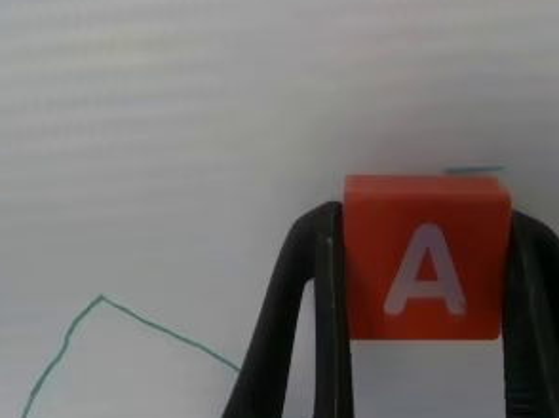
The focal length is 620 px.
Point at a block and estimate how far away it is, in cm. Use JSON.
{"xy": [424, 223], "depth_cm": 10.8}
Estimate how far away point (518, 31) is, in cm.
11.4
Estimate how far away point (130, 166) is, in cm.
12.0
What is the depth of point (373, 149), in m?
0.12
